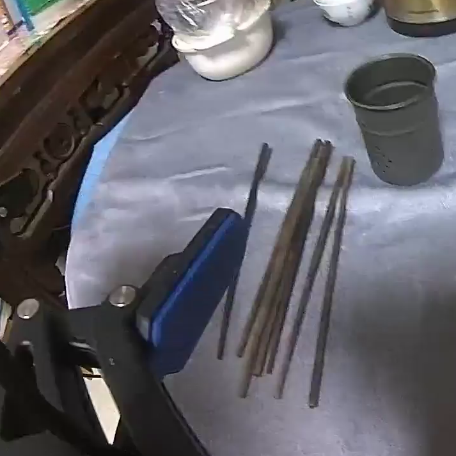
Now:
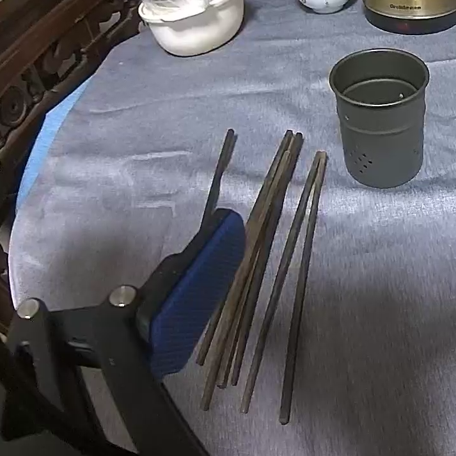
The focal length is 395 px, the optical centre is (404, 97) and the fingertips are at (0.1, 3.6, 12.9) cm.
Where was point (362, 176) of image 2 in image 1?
[386, 176]
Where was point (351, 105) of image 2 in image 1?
[366, 110]
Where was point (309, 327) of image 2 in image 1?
[337, 318]
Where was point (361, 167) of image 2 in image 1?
[383, 167]
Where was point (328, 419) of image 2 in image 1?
[353, 403]
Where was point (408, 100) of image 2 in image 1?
[417, 100]
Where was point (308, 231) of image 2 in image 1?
[337, 230]
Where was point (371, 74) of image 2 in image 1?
[385, 79]
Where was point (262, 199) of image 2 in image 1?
[295, 204]
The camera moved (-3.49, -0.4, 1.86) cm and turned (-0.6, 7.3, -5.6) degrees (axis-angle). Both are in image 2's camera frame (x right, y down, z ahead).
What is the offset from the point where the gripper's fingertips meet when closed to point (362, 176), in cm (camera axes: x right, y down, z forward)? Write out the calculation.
Same point in image 1: (386, 176)
Lens distortion: small
Corrected for the turn = (386, 176) rotated by (0.6, -7.3, 5.6) degrees = (328, 168)
Shift in x = 328 − 362 = -34 px
Pixels from centre = 328 − 404 = -76 px
Depth = (focal length × move right − pixels from centre × move ahead) / shift = (395 × (-3.49) − (-76) × 1.86) / (-34) = (-1378.55 − (-141.36)) / (-34) = -1237.19 / (-34) = 36.4 cm
Right of the camera ≈ -3.9 cm
Down from the camera ≈ 7.5 cm
Offset = (right, down, depth) − fingertips = (-3.9, 7.5, 36.4) − (0.1, 3.6, 12.9) = (-4.0, 3.9, 23.5) cm
Between the fingers? no
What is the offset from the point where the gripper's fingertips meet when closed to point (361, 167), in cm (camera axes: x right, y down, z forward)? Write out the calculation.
Same point in image 1: (383, 167)
Lens distortion: small
Corrected for the turn = (383, 167) rotated by (0.6, -7.3, 5.6) degrees = (325, 159)
Shift in x = 325 − 361 = -36 px
Pixels from centre = 325 − 404 = -79 px
Depth = (focal length × move right − pixels from centre × move ahead) / shift = (395 × (-3.49) − (-79) × 1.86) / (-36) = (-1378.55 − (-146.94)) / (-36) = -1231.61 / (-36) = 34.2 cm
Right of the camera ≈ -3.8 cm
Down from the camera ≈ 6.2 cm
Offset = (right, down, depth) − fingertips = (-3.8, 6.2, 34.2) − (0.1, 3.6, 12.9) = (-3.9, 2.6, 21.3) cm
Between the fingers? no
